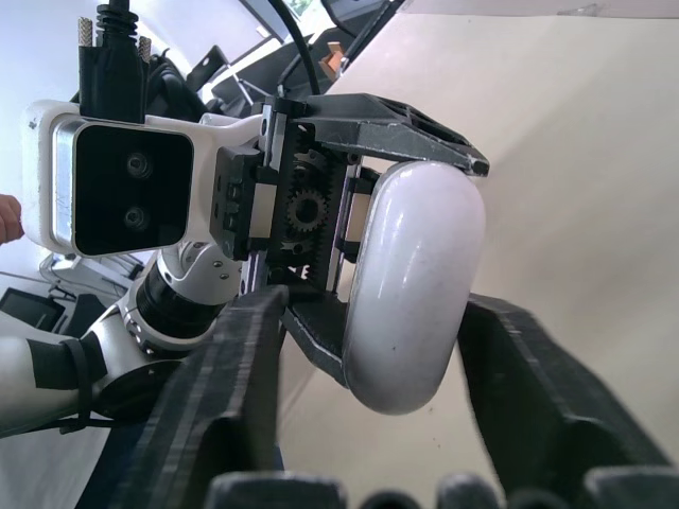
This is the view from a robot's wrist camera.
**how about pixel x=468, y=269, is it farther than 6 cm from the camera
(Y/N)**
Y

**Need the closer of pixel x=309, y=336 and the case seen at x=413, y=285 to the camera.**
The case seen at x=413, y=285

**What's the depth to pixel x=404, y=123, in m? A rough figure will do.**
Approximately 0.09 m

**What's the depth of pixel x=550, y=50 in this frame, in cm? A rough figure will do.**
Approximately 32 cm

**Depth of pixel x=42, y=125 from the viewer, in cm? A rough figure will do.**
Approximately 12 cm

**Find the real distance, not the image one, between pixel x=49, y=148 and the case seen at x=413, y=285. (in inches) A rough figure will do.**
Approximately 5 in

